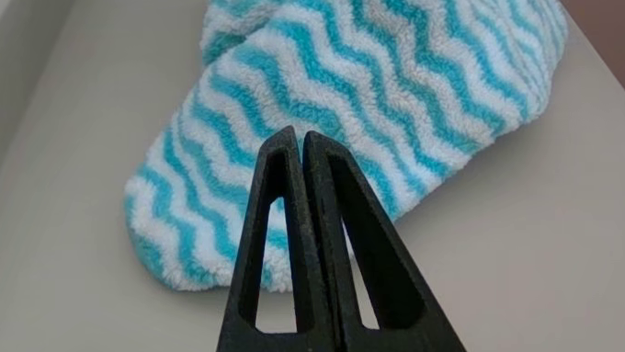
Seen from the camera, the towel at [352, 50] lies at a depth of 0.248 metres.
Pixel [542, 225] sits 0.298 metres from the camera.
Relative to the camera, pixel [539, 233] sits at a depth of 0.294 metres.
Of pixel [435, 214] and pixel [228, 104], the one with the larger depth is pixel [435, 214].
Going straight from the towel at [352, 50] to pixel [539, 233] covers 0.130 metres.
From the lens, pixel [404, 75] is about 0.264 metres away.
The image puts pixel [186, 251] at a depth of 0.245 metres.
